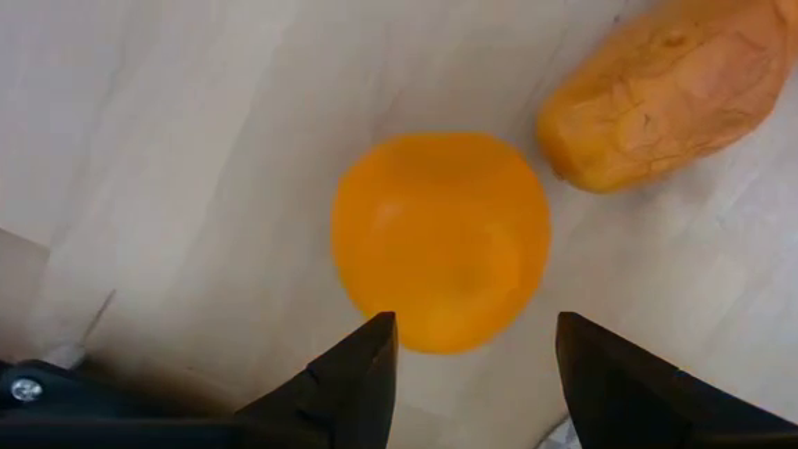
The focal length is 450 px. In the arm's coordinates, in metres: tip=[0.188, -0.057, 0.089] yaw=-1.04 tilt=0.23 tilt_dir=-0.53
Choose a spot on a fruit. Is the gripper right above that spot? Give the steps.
Fruit: at (674, 90)
Spot straight below the gripper: (413, 248)
Offset right in the picture ≈ 0.085 m
Offset up in the picture ≈ 0.062 m
Picture right, in the arm's axes = (cos(yaw), sin(yaw)) = (cos(-1.04), sin(-1.04)) = (0.506, -0.862)
Picture up, in the arm's axes = (-sin(yaw), cos(yaw)) = (0.862, 0.506)
Move = offset right × picture right + offset up × picture up = 0.085 × (0.506, -0.862) + 0.062 × (0.862, 0.506) = (0.096, -0.042) m
Target = tip + move = (0.188, -0.057) + (0.096, -0.042) = (0.284, -0.099) m
Length of the move = √(0.096² + (-0.042)²) = 0.105 m
Lined up (within 0.02 m)? 0.105 ≥ 0.02, so no
